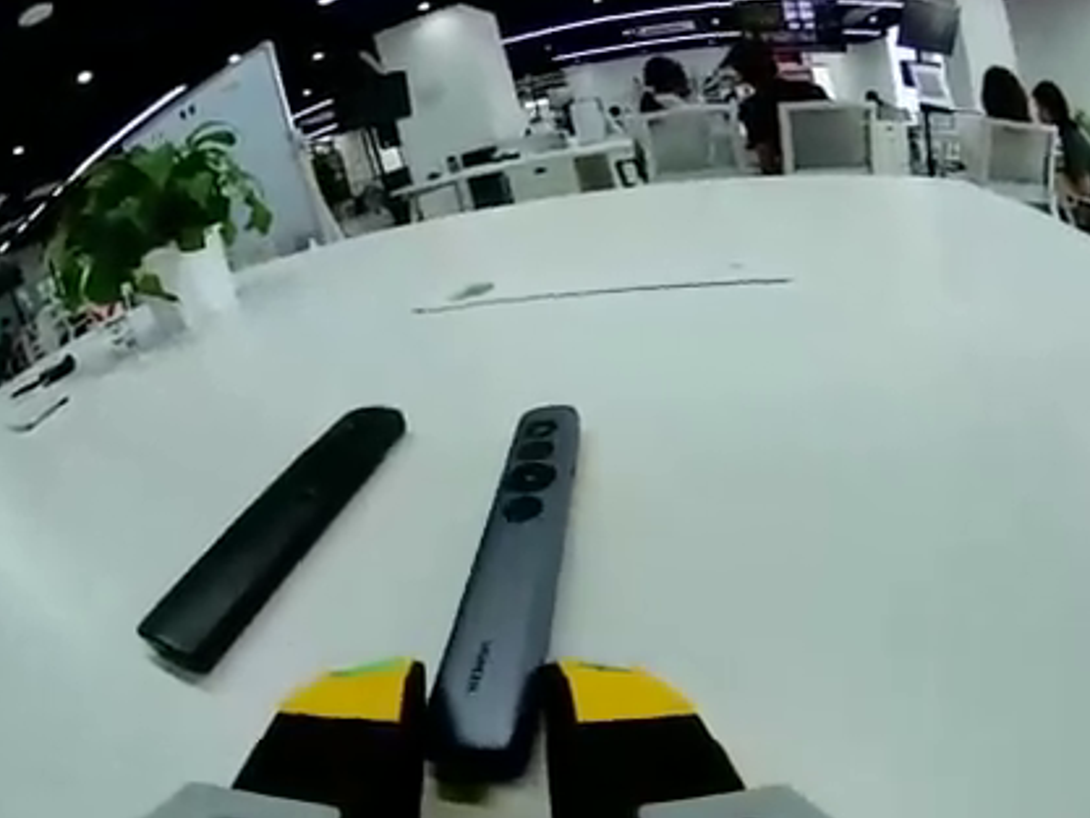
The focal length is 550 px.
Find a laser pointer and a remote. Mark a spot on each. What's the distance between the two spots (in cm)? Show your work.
Laser pointer: pixel (503, 586), depth ≈ 13.9 cm
Remote: pixel (273, 531), depth ≈ 18.7 cm
Difference in the image plane ≈ 8.0 cm
Depth difference = 18.7 − 13.9 = 4.8 cm
Distance = √(difference in the image plane² + depth difference²) = √(8.0² + 4.8²) = 9.3 cm
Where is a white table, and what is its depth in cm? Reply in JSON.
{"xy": [897, 510], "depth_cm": 13.2}
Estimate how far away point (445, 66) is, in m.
4.931
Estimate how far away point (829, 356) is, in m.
0.224
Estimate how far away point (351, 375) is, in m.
0.347
